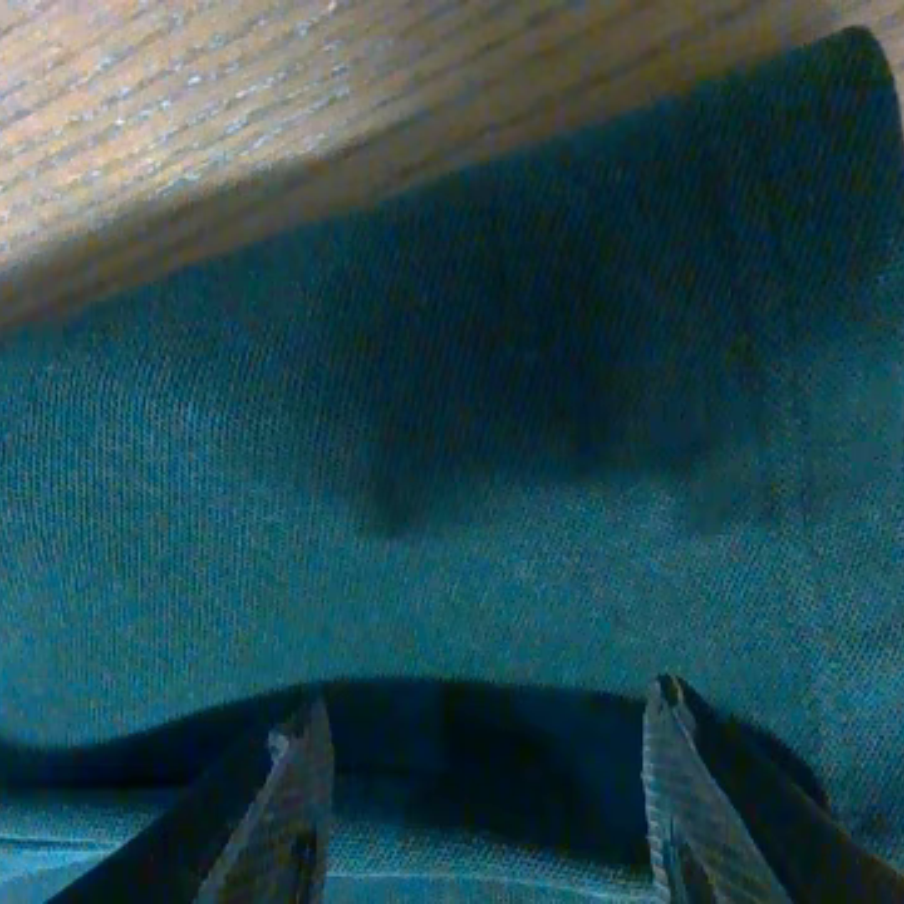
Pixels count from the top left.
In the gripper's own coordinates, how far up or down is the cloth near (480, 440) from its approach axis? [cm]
2.2 up
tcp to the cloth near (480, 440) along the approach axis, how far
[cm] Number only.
4.0
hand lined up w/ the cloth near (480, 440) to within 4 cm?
Yep.
